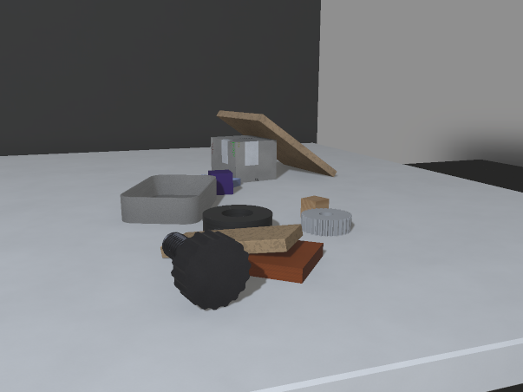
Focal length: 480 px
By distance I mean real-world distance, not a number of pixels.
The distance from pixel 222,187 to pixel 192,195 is 4 cm.
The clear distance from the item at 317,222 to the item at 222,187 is 17 cm.
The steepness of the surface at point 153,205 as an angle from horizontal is 90°.
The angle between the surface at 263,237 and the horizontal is 10°.
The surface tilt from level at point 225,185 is 90°.
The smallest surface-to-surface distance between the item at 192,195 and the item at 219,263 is 14 cm.
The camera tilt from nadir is 78°.
